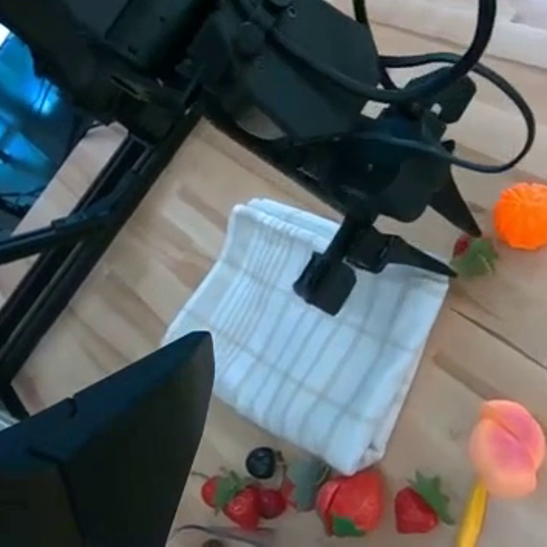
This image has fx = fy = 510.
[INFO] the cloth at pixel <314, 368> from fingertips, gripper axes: Left by 3.9 centimetres / down by 16.6 centimetres / forward by 25.9 centimetres.
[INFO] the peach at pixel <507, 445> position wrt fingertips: Right by 9.2 centimetres / down by 16.6 centimetres / forward by 16.7 centimetres.
